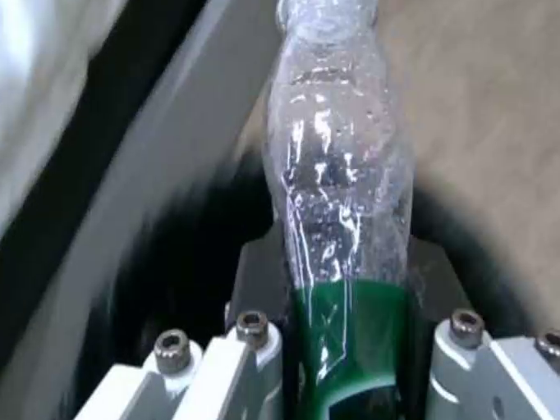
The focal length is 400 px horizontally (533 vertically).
What is the distance between the camera and the point at x=27, y=279?
about 57.9 centimetres
Can you tell me which is farther away, the point at x=507, y=36 or the point at x=538, y=280?
the point at x=507, y=36
Please report the distance between the lens and the point at x=487, y=174.
about 57.8 centimetres
